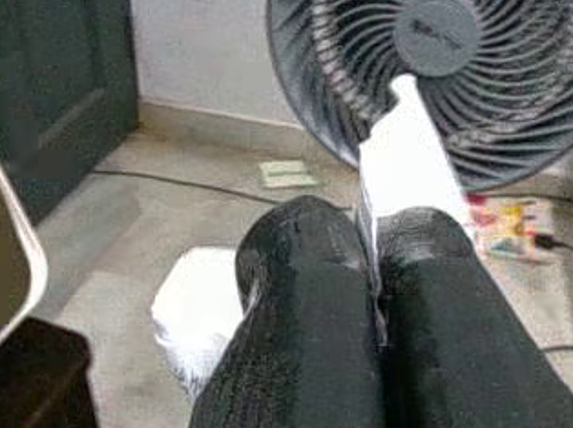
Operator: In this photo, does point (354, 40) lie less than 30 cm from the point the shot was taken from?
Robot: no
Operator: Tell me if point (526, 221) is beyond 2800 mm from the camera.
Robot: no
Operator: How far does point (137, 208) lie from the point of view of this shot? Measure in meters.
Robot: 1.360 m
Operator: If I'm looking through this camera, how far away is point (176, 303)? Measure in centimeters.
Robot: 9.8 cm
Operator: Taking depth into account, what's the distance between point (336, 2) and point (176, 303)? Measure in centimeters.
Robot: 46.6 cm
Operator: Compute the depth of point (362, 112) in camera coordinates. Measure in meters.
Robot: 0.561 m
